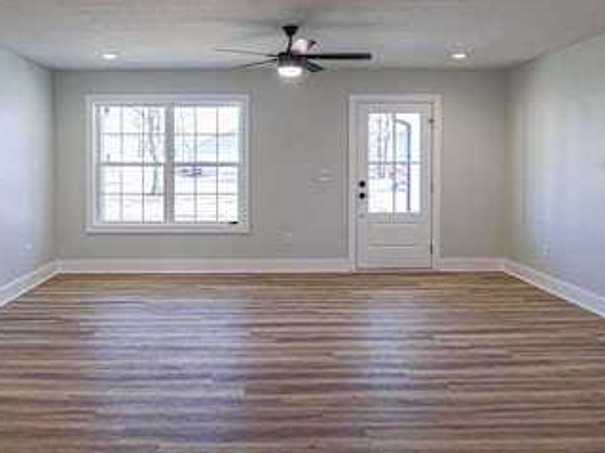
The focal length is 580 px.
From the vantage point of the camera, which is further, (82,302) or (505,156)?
(505,156)

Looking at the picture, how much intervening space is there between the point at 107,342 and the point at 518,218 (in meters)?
4.70

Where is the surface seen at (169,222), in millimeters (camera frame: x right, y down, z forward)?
(-1591, -59, 6802)

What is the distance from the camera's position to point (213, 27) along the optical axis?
4.36 meters

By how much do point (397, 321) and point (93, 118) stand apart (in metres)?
4.14

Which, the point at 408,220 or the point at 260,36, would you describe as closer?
the point at 260,36

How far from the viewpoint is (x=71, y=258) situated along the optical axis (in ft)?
22.0

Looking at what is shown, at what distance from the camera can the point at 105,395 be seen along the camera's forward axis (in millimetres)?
3316

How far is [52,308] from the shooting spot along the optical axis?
5171 millimetres

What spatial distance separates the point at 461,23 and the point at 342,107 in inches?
95.2

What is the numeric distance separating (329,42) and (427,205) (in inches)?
104

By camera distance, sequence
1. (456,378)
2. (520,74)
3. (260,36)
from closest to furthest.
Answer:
1. (456,378)
2. (260,36)
3. (520,74)

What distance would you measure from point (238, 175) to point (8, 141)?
255 centimetres

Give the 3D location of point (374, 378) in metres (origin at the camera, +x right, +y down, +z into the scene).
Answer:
(0.43, 0.91, 3.68)

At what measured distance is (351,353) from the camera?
4.11 meters

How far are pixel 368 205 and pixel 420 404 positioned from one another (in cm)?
384

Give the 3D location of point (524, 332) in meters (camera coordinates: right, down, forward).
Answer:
(1.70, 0.80, 4.70)

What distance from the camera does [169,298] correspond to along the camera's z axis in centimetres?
552

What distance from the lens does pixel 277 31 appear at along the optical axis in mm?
4563

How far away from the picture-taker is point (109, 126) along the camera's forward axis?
667 cm

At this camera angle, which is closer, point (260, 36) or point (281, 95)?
point (260, 36)

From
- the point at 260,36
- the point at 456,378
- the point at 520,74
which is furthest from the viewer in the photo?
the point at 520,74

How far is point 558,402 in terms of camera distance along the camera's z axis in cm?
339
